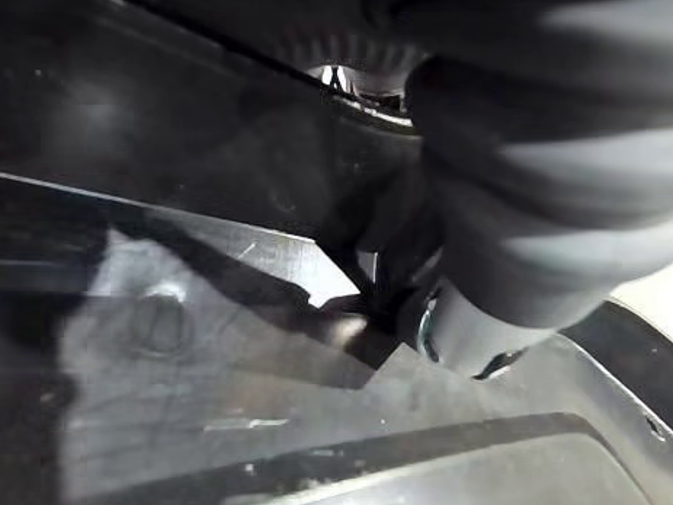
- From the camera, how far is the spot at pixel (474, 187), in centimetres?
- 7.5 centimetres
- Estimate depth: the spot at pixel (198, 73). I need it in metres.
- 0.122 metres
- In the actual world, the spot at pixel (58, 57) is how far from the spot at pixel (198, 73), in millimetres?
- 32 millimetres
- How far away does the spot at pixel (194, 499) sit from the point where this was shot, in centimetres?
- 9.2 centimetres
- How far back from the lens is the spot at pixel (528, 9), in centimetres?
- 5.6 centimetres
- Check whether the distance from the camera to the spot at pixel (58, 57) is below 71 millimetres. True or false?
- False
